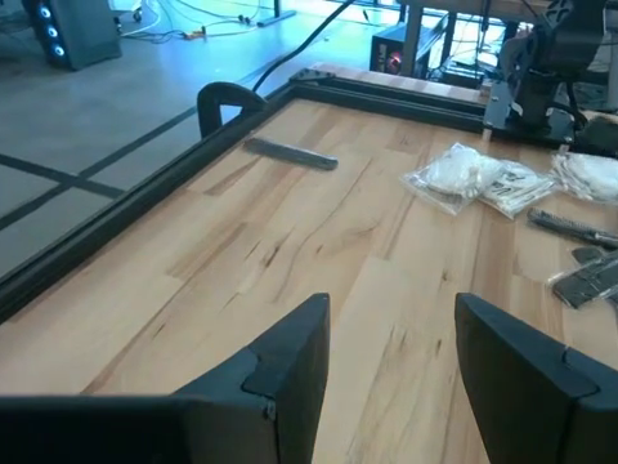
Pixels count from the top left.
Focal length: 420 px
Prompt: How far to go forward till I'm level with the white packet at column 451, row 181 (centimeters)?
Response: Approx. 36.6cm.

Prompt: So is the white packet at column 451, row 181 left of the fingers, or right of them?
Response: Looks like right.

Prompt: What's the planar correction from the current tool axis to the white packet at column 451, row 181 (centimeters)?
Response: Move the gripper 9.0cm to the right and 4.7cm down.

